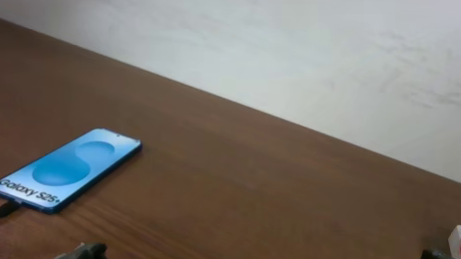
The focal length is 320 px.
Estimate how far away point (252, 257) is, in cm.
32.5
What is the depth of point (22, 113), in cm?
45.8
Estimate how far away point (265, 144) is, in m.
0.542
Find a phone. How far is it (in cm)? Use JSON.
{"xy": [43, 185], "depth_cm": 33.2}
